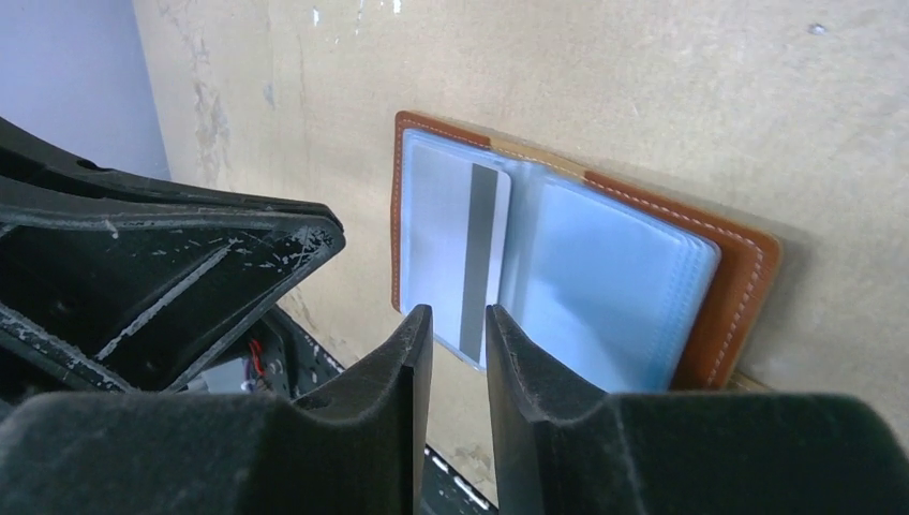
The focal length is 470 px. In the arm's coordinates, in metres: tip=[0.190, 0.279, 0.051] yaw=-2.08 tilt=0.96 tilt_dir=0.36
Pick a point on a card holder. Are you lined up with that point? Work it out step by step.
Card holder: pixel (525, 233)
Where the gripper would land if lowered straight down: (523, 287)
Gap right in the picture ≈ 0.001 m
Gap up in the picture ≈ 0.021 m
Picture right, in the arm's axes = (cos(yaw), sin(yaw)) = (cos(-2.08), sin(-2.08)) = (-0.487, -0.873)
Picture up, in the arm's axes = (-sin(yaw), cos(yaw)) = (0.873, -0.487)
Move = gap right × picture right + gap up × picture up = 0.001 × (-0.487, -0.873) + 0.021 × (0.873, -0.487) = (0.018, -0.011) m
Target = tip + move = (0.190, 0.279) + (0.018, -0.011) = (0.208, 0.268) m
Distance to move = √(0.018² + (-0.011)²) = 0.021 m
Lined up (within 0.02 m)? 0.021 ≥ 0.02, so no
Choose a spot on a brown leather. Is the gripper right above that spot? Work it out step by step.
Brown leather: pixel (749, 262)
Where the gripper would land if lowered straight down: (523, 287)
Gap right in the picture ≈ 0.070 m
Gap up in the picture ≈ 0.028 m
Picture right, in the arm's axes = (cos(yaw), sin(yaw)) = (cos(-2.08), sin(-2.08)) = (-0.487, -0.873)
Picture up, in the arm's axes = (-sin(yaw), cos(yaw)) = (0.873, -0.487)
Move = gap right × picture right + gap up × picture up = 0.070 × (-0.487, -0.873) + 0.028 × (0.873, -0.487) = (-0.010, -0.075) m
Target = tip + move = (0.190, 0.279) + (-0.010, -0.075) = (0.180, 0.204) m
Distance to move = √((-0.010)² + (-0.075)²) = 0.076 m
Lined up (within 0.02 m)? 0.076 ≥ 0.02, so no
